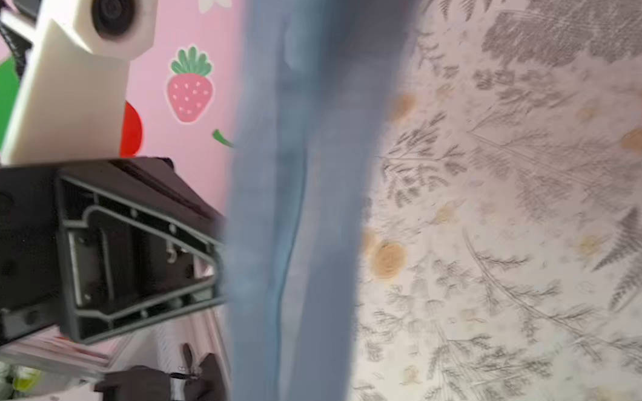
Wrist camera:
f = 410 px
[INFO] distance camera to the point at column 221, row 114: 59.9 cm
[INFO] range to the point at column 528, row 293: 32.4 cm
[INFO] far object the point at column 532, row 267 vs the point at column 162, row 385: the point at column 162, row 385
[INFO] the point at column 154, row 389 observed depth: 37.5 cm
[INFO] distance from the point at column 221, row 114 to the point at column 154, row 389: 36.9 cm
